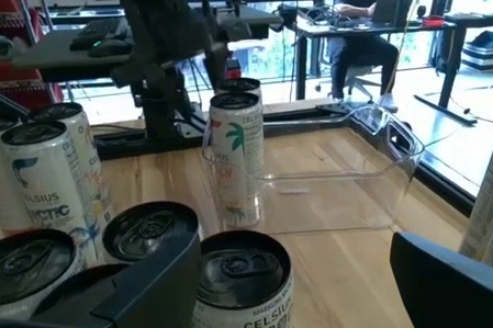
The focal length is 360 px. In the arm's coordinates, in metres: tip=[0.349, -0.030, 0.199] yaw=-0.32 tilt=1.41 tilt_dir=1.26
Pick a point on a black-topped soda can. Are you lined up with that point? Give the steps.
Black-topped soda can: pixel (10, 276)
Spot straight below the gripper: below the image
Offset right in the image ≈ -0.140 m
Offset up in the image ≈ 0.044 m
Image right, in the arm's axes = (cos(yaw), sin(yaw)) = (cos(-0.32), sin(-0.32)) = (0.949, -0.315)
Image up, in the arm's axes = (-sin(yaw), cos(yaw)) = (0.315, 0.949)
Move = offset right × image right + offset up × image up = -0.140 × (0.949, -0.315) + 0.044 × (0.315, 0.949) = (-0.119, 0.086) m
New position = tip + move = (0.349, -0.030) + (-0.119, 0.086) = (0.230, 0.056) m
Length of the move = √((-0.119)² + 0.086²) = 0.147 m
Lined up (within 0.02 m)? 0.147 ≥ 0.02, so no
